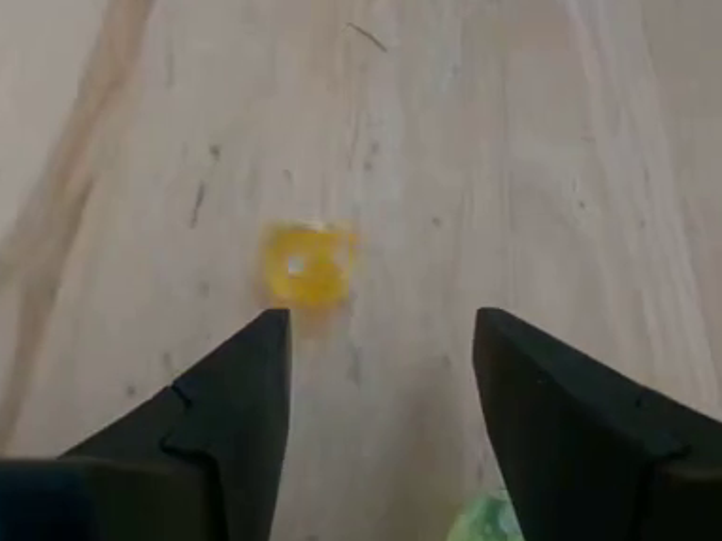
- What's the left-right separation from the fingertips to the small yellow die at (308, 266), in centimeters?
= 1.3 left
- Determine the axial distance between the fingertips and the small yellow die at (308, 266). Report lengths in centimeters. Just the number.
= 2.0
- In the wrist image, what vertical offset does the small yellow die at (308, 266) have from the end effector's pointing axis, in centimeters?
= 0.4 up
